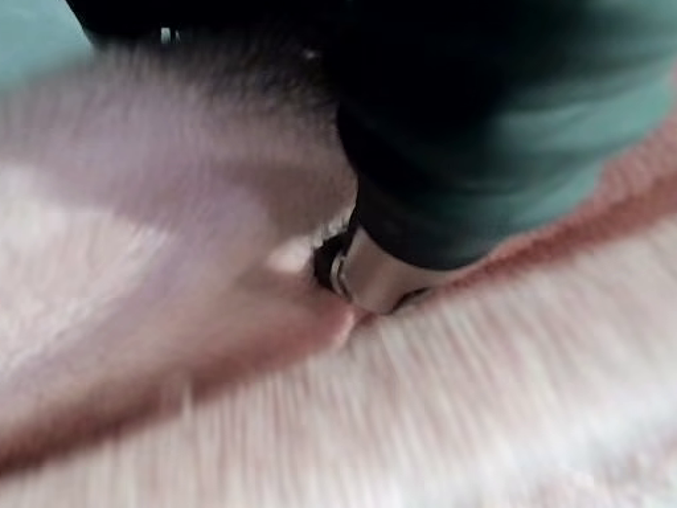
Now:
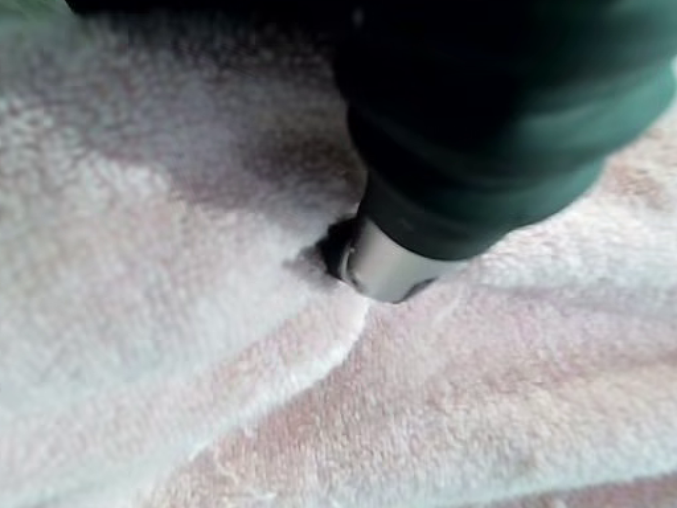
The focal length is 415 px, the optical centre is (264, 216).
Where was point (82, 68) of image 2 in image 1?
moved
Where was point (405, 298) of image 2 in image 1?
on the gripper
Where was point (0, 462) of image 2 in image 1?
out of view
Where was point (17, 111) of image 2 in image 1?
moved
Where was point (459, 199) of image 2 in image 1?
on the gripper
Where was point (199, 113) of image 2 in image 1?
moved
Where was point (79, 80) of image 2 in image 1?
moved
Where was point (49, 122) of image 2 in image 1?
moved
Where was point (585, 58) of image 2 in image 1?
on the gripper
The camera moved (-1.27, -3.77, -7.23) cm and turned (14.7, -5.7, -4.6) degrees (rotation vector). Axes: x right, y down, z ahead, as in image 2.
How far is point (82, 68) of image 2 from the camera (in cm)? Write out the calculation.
In image 1: it moved, so can't triangulate
Estimated depth ≈ 8.4 cm
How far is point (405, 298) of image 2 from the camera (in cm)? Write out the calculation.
In image 1: it moves with the camera, so can't triangulate
Estimated depth ≈ 9.3 cm
